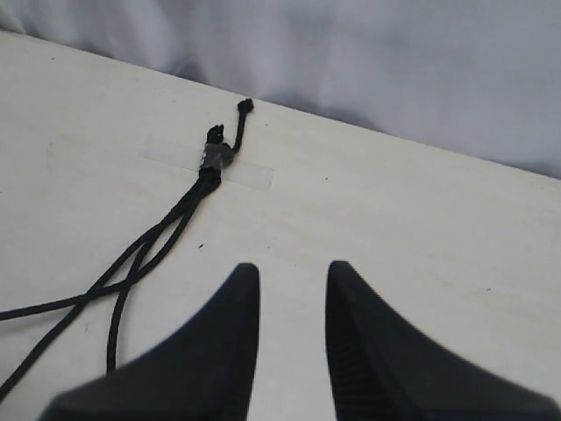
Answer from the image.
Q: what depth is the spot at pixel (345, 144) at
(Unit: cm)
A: 49.1 centimeters.
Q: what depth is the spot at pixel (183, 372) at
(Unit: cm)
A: 6.4 centimeters.
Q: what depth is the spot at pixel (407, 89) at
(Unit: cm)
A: 45.6 centimeters.
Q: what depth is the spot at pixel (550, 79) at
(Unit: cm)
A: 40.0 centimeters.
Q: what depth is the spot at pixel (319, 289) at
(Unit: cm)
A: 37.8 centimeters.
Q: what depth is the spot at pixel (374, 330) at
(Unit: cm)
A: 8.0 centimeters.
